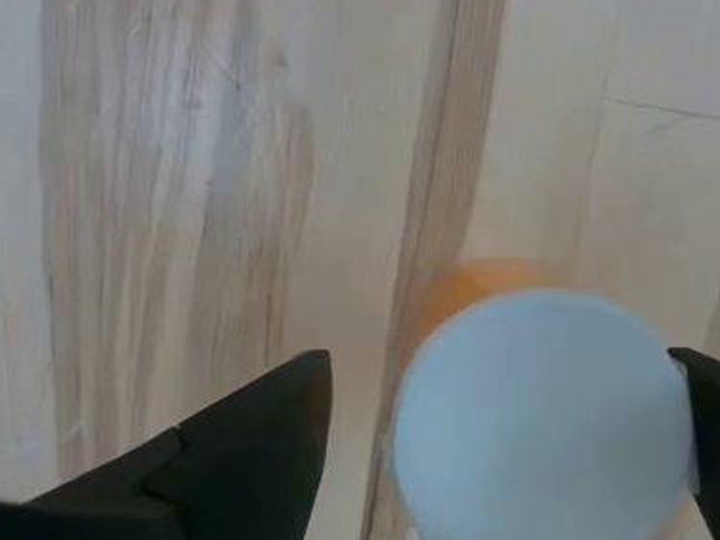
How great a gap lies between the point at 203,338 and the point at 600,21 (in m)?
0.12

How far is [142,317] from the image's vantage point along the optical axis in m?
0.16

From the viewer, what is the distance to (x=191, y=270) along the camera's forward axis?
157 mm

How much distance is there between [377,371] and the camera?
15.8cm

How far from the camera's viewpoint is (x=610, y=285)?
15.2cm

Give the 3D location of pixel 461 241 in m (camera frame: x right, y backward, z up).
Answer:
(0.026, -0.153, 0.007)

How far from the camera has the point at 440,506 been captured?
90 mm

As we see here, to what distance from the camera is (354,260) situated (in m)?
0.15

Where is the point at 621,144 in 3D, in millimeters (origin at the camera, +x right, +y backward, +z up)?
(66, -148, 32)

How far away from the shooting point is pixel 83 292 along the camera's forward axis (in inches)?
6.24

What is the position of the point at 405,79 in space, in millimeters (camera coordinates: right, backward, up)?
(11, -149, 46)

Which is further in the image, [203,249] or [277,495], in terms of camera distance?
[203,249]

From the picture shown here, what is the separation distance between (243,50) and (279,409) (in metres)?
0.10

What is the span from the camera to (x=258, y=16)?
0.15m

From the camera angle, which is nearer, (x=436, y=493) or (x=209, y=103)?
(x=436, y=493)

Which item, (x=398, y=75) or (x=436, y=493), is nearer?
(x=436, y=493)

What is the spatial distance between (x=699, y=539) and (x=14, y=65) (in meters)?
0.21

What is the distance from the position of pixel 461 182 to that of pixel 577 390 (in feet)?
0.24

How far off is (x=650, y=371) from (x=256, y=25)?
0.12 meters

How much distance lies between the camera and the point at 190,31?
150mm
